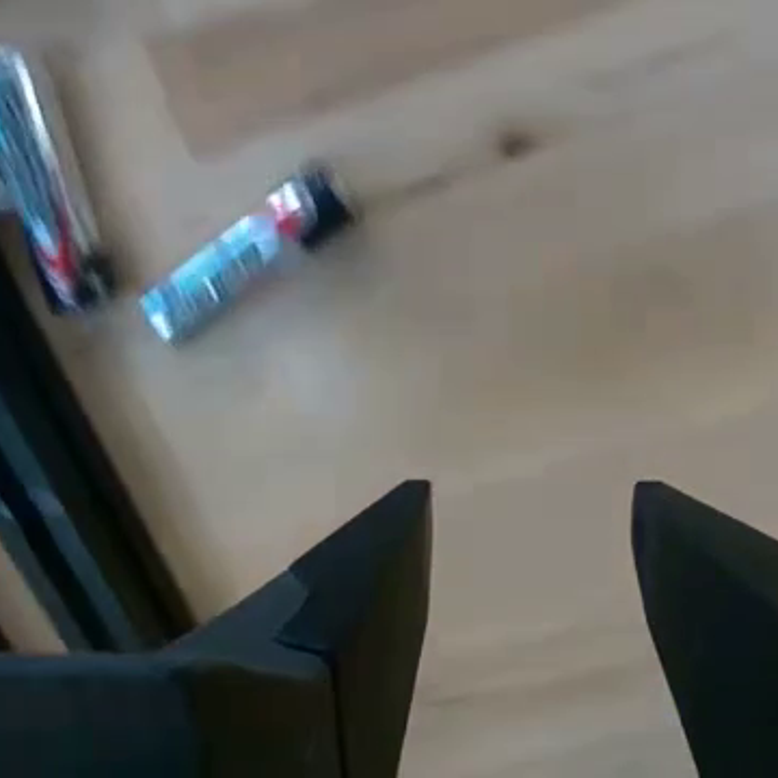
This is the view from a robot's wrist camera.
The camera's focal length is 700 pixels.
**Question:** Please, the length of the silvery battery at <33, 152>?
**Answer:** About 0.053 m

**Question:** Estimate the silvery battery at <33, 152>'s real width, not how big it looks in the image.
**Answer:** About 0.014 m

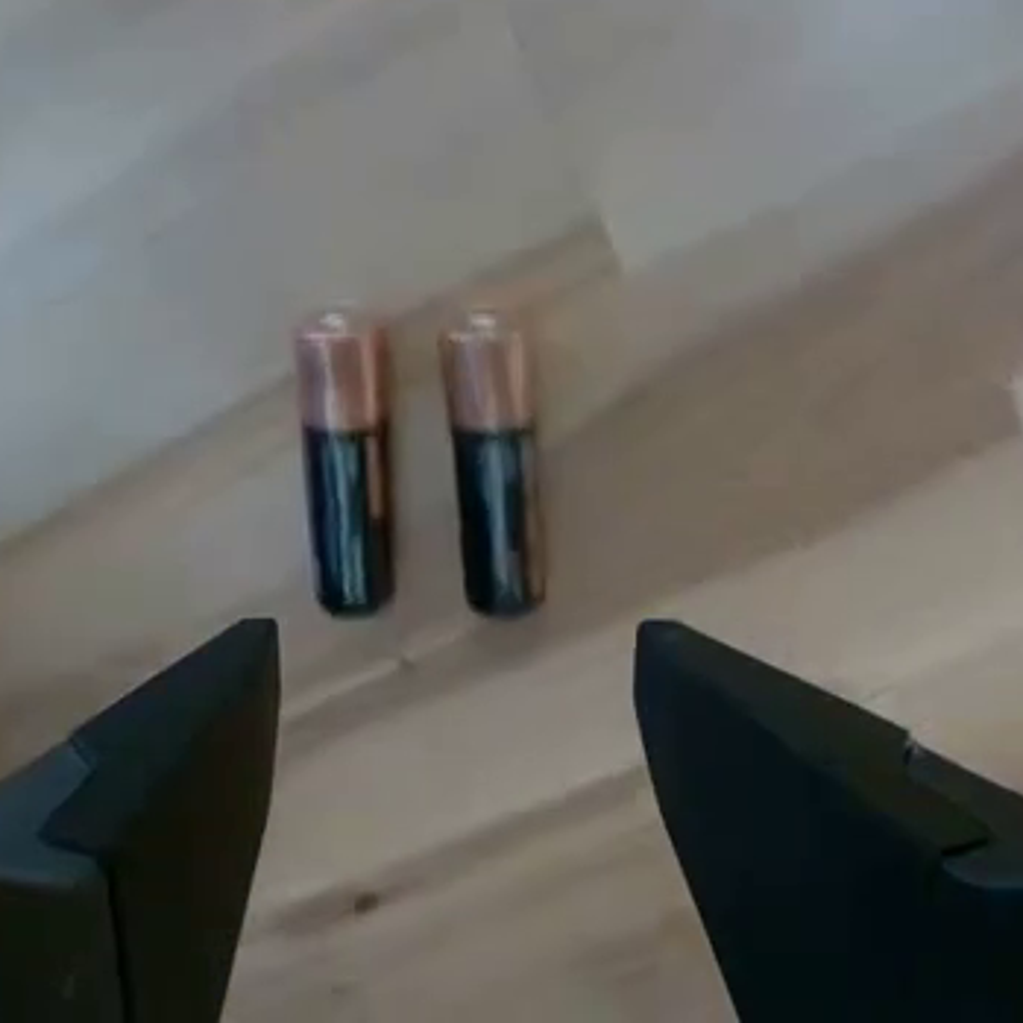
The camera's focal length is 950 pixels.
**Question:** Please, the length of the battery at <341, 359>?
**Answer:** About 0.050 m

**Question:** Estimate the battery at <341, 359>'s real width, not how big it looks in the image.
**Answer:** About 0.013 m

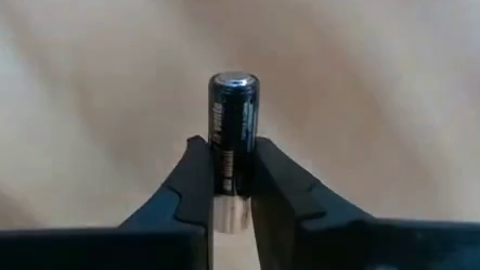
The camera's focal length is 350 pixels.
**Question:** Estimate the silver-and-black battery at <235, 85>'s real width, not how big it looks in the image.
**Answer:** About 0.011 m

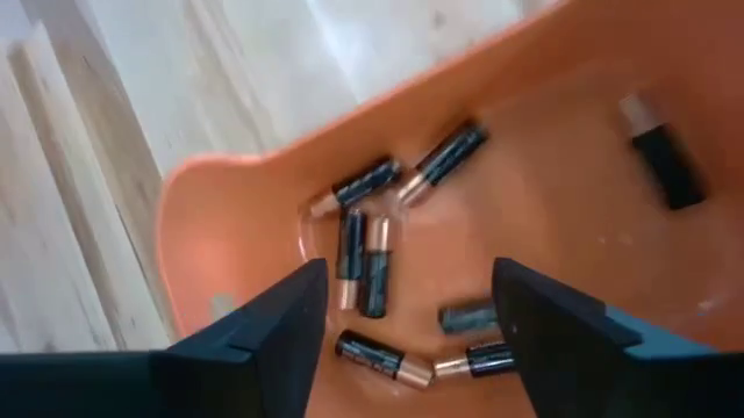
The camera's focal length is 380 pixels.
**Question:** Estimate the black-and-copper battery at <401, 366>'s real width, not how big it looks in the image.
**Answer:** About 0.013 m

